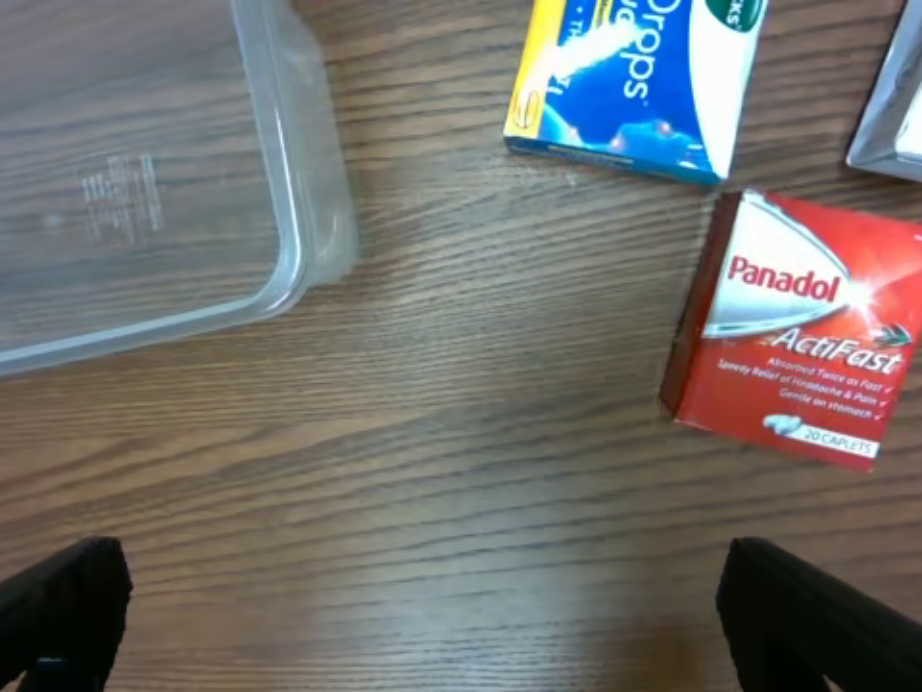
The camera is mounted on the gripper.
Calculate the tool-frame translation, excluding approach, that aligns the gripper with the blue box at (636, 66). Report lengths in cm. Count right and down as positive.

(7.6, -6.9)

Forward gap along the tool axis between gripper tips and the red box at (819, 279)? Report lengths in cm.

13.3

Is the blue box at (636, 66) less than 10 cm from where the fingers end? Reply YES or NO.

NO

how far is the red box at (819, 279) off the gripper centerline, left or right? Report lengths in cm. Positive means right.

13.9

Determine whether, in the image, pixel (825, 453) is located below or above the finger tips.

above

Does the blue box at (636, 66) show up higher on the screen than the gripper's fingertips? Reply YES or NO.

YES

